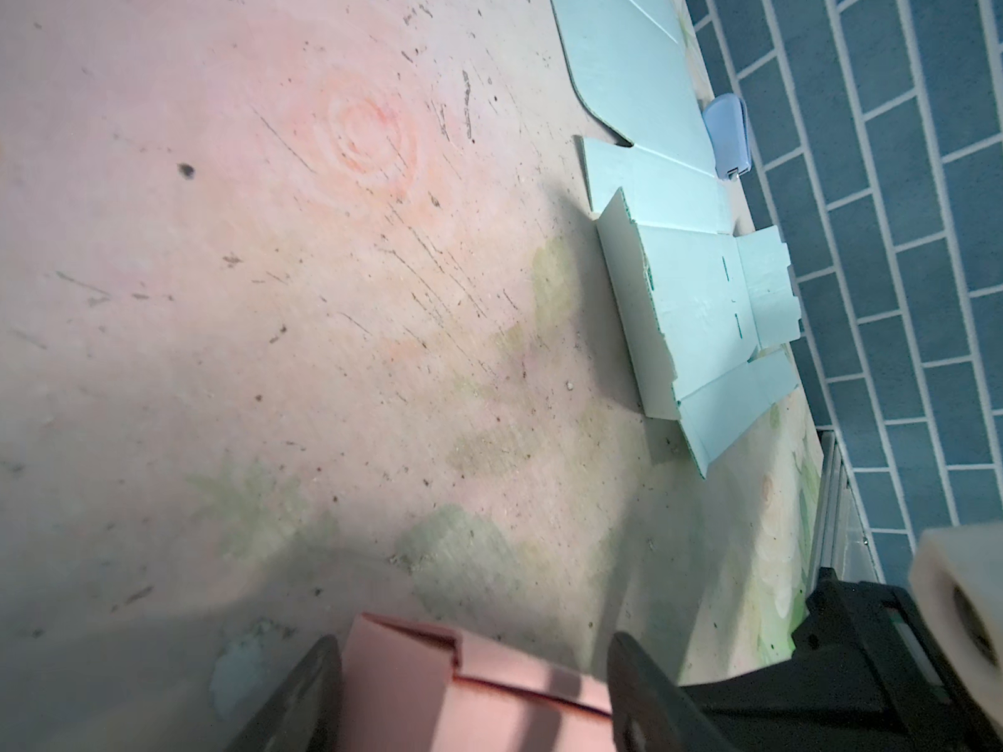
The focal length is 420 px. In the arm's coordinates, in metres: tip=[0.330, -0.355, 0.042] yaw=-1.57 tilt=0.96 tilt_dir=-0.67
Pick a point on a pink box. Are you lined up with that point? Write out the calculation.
Pink box: at (439, 690)
Where the gripper would land if it went straight down: (467, 655)
Gap right in the image ≈ -0.014 m
Gap up in the image ≈ -0.002 m
Image right, in the arm's axes = (cos(yaw), sin(yaw)) = (cos(-1.57), sin(-1.57)) = (0.001, -1.000)
Image up, in the arm's axes = (-sin(yaw), cos(yaw)) = (1.000, 0.001)
Move = gap right × image right + gap up × image up = -0.014 × (0.001, -1.000) + (-0.002) × (1.000, 0.001) = (-0.002, 0.014) m
Goal = tip + move = (0.330, -0.355) + (-0.002, 0.014) = (0.328, -0.341) m
Distance to move = √((-0.002)² + 0.014²) = 0.014 m
Lined up (within 0.02 m)? 0.014 < 0.02, so yes
